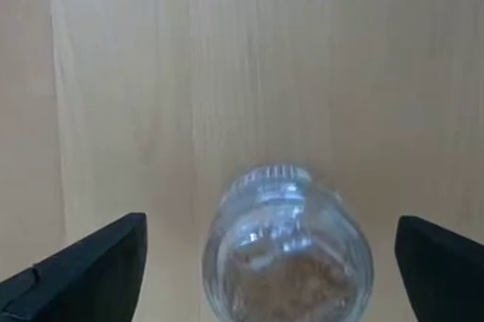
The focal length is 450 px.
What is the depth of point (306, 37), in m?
0.143
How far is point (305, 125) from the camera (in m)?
0.146
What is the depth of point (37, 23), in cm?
14.8
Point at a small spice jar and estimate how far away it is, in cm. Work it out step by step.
Position in the image: (287, 254)
Opposite edges: (203, 257), (370, 257)
Size in pixels = 370 - 203 = 167 px
Real size ≈ 3.7 cm
Distance from the camera = focal length · real size / size in pixels = 450 · 3.7 / 167 = 10.0 cm
